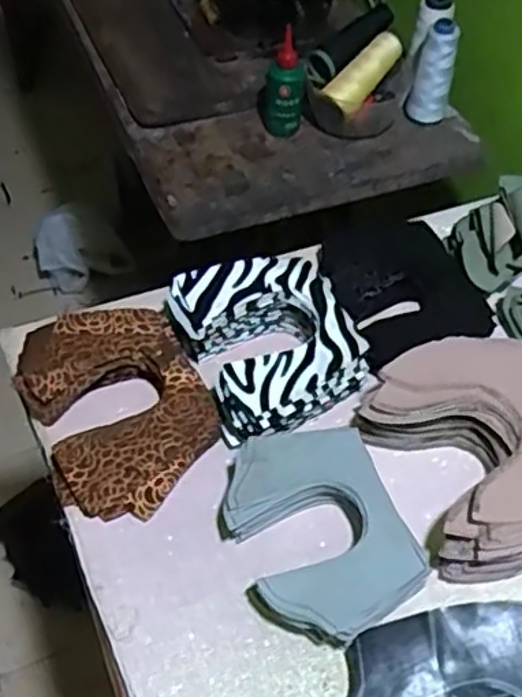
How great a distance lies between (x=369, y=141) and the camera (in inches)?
34.66

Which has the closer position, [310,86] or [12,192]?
[310,86]

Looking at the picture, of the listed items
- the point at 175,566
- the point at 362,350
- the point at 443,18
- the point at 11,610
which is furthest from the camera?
the point at 11,610

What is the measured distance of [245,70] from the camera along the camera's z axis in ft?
3.02

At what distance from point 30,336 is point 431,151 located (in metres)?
0.49

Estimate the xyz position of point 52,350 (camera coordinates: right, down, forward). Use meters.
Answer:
(-0.173, 0.002, 0.639)

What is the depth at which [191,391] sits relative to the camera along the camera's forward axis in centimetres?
62.8

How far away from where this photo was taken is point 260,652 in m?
0.52

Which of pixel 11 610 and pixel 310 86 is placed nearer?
pixel 310 86

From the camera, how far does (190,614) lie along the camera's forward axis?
541 mm

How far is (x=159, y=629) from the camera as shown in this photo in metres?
0.53

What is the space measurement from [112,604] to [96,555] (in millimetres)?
41

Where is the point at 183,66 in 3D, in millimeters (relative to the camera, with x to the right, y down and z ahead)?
(-89, -326, 905)

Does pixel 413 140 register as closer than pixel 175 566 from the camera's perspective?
No

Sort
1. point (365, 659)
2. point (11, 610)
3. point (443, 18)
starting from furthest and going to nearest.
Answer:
point (11, 610) > point (443, 18) > point (365, 659)

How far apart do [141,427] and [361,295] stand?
23.8 centimetres

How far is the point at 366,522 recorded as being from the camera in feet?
1.79

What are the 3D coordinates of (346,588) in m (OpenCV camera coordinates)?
(0.058, 0.163, 0.512)

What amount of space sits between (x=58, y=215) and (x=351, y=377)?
110.1cm

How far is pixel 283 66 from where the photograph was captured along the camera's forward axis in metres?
0.82

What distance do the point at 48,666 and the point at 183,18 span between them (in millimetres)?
968

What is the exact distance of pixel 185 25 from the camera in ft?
3.20

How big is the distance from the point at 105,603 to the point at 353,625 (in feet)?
0.58
